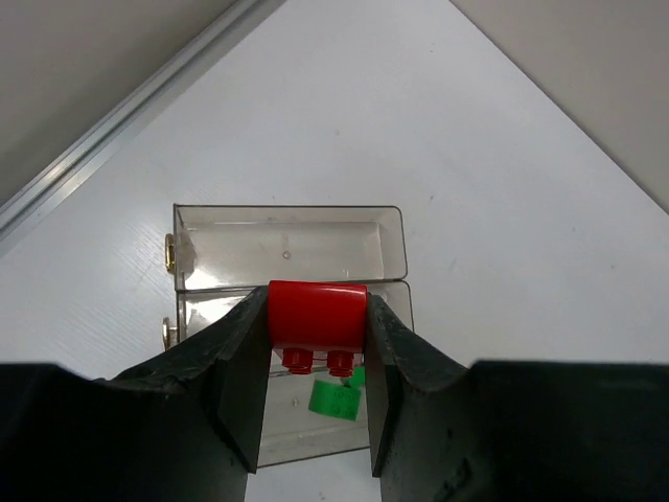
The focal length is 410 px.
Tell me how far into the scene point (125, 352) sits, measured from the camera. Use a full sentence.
In this image, the depth of point (125, 352) is roughly 0.394 m.
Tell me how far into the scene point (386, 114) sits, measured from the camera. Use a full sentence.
In this image, the depth of point (386, 114) is roughly 0.523 m.
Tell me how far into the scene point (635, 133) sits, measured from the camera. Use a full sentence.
In this image, the depth of point (635, 133) is roughly 0.567 m.
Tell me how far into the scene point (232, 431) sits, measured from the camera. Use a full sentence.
In this image, the depth of point (232, 431) is roughly 0.086 m.
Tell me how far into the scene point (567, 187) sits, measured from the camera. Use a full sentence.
In this image, the depth of point (567, 187) is roughly 0.588 m.
